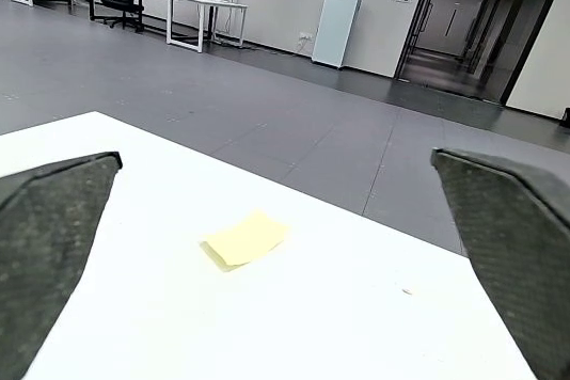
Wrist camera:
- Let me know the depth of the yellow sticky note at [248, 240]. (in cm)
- I'd estimate 33.8 cm.
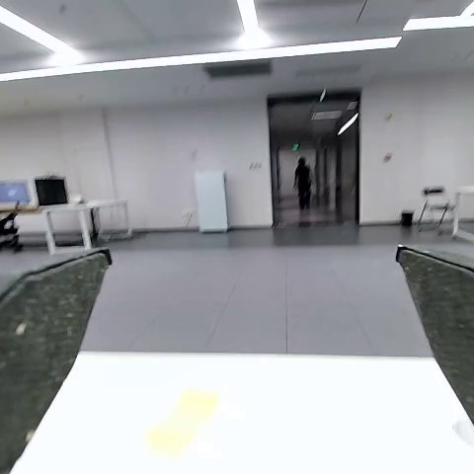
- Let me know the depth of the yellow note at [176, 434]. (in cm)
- I'd estimate 33.8 cm.
